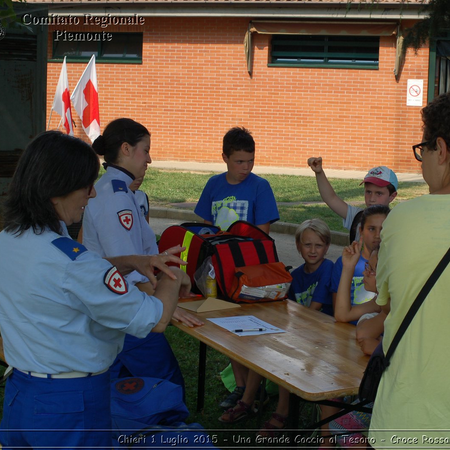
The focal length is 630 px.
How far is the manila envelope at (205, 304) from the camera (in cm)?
363.9
